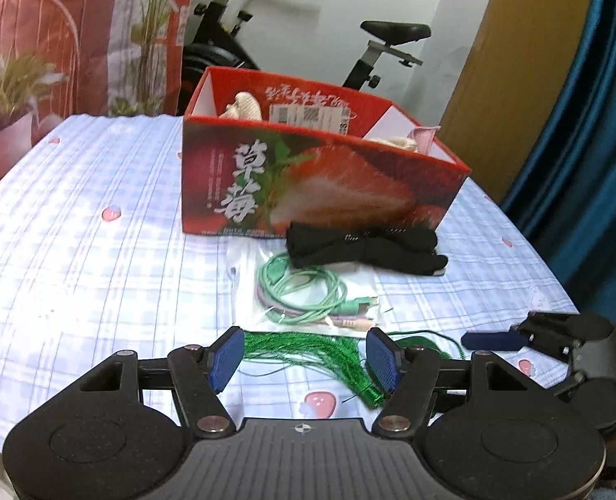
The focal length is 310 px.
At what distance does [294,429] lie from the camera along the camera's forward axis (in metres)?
0.06

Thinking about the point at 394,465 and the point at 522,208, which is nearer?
the point at 394,465

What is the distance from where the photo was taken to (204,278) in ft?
0.88

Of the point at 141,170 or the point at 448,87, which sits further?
the point at 448,87

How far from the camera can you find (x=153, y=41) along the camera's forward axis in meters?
0.66

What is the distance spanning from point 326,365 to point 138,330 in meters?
0.15

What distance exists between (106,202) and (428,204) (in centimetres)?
37.9

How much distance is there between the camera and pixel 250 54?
115.3 cm

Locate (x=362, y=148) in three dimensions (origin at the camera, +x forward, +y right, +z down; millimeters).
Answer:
(269, 50, -93)

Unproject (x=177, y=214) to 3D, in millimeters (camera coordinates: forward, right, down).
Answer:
(322, -145, -40)

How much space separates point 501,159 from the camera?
2.537 feet

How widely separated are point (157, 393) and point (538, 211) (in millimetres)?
1040

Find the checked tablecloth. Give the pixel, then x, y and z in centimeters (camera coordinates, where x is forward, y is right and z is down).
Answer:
(84, 229), at (26.9, -24.1, -2.5)

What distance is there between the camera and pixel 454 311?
31.7 centimetres

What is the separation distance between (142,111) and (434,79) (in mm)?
1013

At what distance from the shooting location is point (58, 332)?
184 millimetres

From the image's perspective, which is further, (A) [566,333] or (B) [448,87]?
(B) [448,87]

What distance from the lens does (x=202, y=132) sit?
0.756 ft
